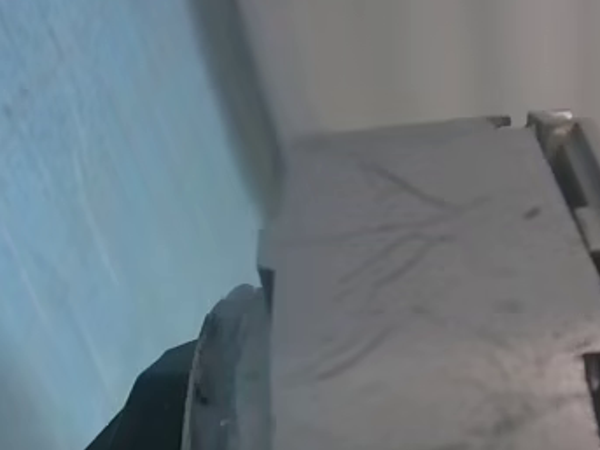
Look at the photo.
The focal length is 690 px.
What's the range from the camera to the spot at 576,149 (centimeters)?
It's roughly 8.0 cm from the lens.
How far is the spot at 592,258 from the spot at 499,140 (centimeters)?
~1.9 cm
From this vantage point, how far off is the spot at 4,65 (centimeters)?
About 18.7 cm from the camera.
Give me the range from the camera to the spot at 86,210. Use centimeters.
It's about 21.8 cm away.
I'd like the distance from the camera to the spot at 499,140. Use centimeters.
Approximately 8.1 cm.
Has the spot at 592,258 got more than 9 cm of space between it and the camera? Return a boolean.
false
